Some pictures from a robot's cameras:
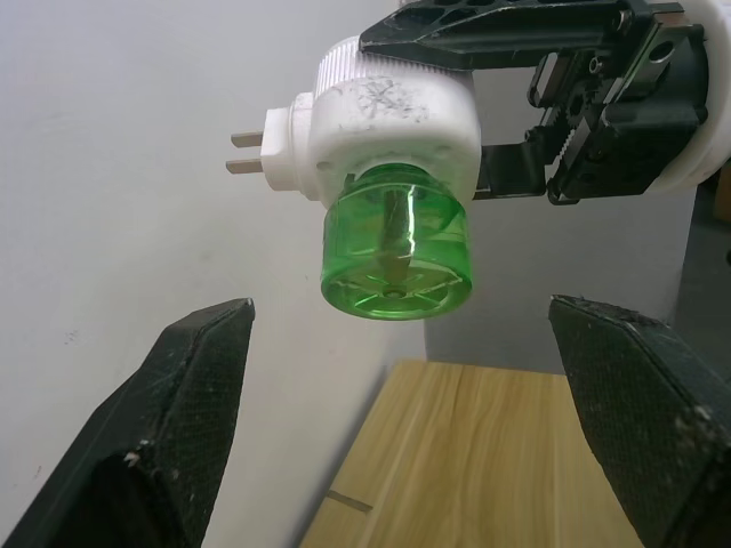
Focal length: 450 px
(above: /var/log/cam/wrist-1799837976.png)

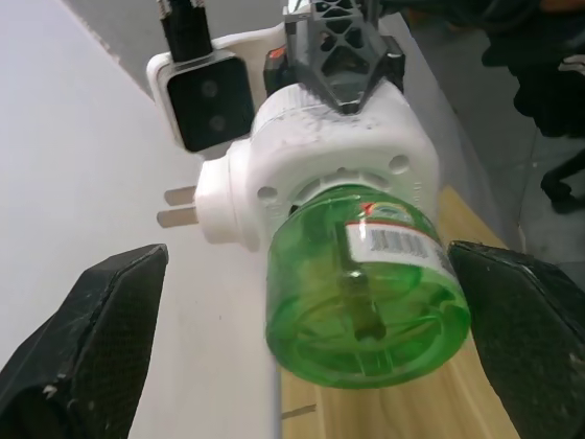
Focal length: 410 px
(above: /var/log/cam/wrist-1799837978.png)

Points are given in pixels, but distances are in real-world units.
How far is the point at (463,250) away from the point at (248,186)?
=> ~5.5 cm
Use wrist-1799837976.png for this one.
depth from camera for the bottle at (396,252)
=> ~10.2 cm
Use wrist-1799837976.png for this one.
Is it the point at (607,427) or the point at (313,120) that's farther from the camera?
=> the point at (313,120)
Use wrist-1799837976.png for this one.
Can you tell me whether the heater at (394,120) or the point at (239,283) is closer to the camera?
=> the heater at (394,120)
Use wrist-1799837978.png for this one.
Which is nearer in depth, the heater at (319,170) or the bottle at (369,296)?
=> the bottle
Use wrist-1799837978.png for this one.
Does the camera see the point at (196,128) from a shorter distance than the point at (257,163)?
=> no
